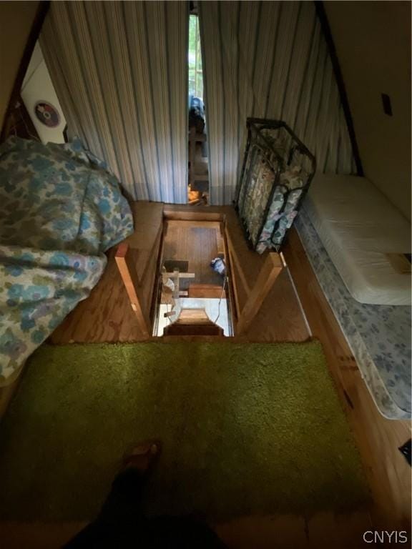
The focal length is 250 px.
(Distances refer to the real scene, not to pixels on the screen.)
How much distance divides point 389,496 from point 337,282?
0.98 meters

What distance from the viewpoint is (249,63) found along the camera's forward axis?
1742mm

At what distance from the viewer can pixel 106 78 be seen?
1.77 m

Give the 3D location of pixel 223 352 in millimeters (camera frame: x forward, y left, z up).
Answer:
(1485, -102, -454)

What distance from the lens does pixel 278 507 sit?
106 centimetres

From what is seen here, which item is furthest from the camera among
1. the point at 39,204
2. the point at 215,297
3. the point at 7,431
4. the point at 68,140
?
the point at 215,297

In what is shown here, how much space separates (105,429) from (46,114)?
320 cm

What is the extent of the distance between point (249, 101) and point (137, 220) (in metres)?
1.30

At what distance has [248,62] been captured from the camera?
5.71ft

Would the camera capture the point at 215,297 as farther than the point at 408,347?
Yes

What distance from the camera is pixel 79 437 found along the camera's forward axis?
3.88 ft

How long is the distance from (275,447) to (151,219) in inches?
74.2

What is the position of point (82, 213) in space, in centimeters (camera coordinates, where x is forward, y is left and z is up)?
(171, 83, 41)

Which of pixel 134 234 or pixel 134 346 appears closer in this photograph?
pixel 134 346

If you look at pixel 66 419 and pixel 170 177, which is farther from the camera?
pixel 170 177

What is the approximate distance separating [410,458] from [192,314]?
2.46m

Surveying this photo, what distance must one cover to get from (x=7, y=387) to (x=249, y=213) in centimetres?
188

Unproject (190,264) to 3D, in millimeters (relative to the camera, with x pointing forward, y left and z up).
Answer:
(3738, 226, 142)

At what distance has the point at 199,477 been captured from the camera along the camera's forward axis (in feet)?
3.65

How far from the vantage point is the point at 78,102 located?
1858mm

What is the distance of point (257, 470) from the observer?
3.72 ft

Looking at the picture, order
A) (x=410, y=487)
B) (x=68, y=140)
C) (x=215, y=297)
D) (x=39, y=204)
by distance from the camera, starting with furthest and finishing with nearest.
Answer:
(x=215, y=297)
(x=68, y=140)
(x=39, y=204)
(x=410, y=487)

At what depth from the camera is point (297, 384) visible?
138cm
